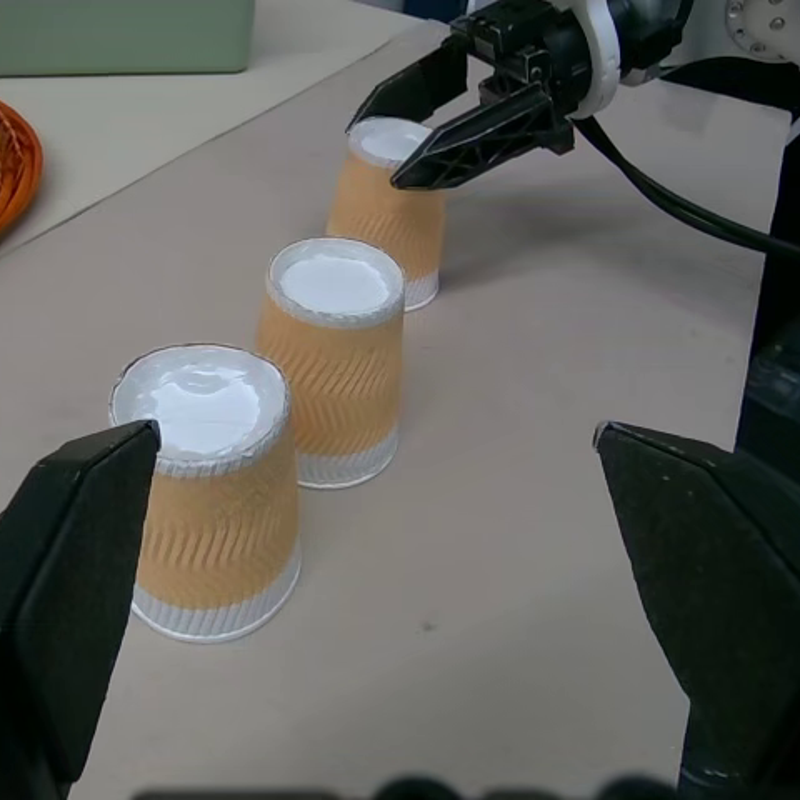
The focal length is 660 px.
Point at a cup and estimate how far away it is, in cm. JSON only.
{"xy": [219, 550], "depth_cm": 19.3}
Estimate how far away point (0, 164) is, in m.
0.38
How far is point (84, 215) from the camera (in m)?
0.40
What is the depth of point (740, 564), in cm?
7.0
